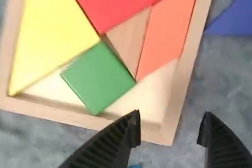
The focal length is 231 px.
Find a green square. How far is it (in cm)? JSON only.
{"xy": [98, 79], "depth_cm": 15.3}
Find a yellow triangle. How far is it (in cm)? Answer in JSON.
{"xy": [48, 35], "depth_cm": 14.7}
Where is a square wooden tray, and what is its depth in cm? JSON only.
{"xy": [194, 30], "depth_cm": 15.0}
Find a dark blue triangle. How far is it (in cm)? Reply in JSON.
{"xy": [251, 16], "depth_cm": 14.9}
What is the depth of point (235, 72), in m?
0.161
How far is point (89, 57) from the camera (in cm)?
15.1
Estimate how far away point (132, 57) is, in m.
0.153
